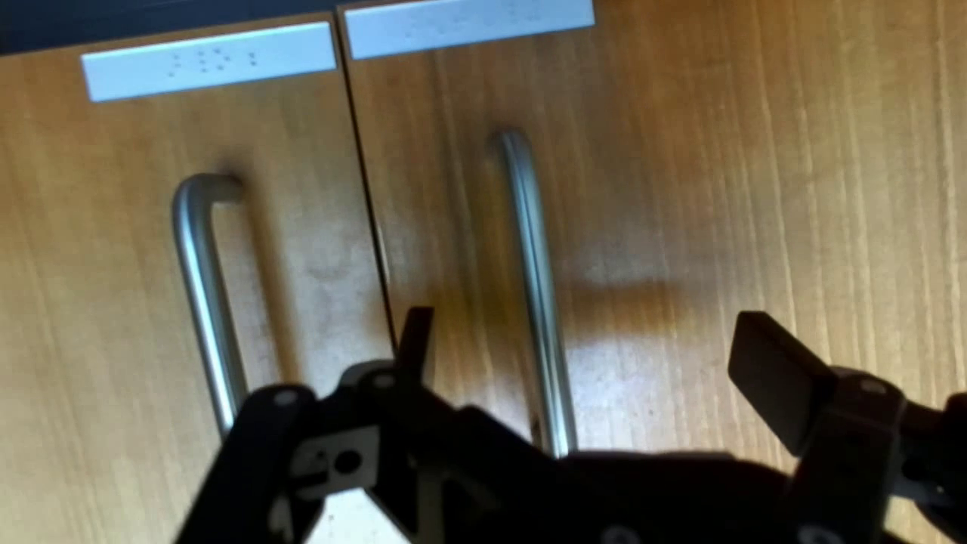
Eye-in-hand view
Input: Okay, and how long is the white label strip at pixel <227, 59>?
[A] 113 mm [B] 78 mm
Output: [B]
